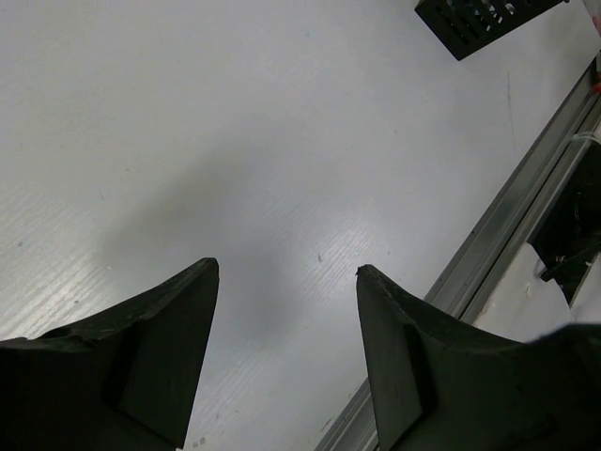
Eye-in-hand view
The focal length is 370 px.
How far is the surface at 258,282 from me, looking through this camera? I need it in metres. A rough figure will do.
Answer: 0.29 m
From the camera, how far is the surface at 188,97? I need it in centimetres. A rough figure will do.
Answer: 27 cm
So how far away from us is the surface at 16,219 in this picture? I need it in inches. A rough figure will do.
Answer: 9 in
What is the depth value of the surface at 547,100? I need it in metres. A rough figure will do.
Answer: 0.46 m
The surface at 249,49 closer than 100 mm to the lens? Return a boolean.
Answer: False
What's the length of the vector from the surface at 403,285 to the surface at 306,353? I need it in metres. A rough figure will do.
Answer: 0.11 m
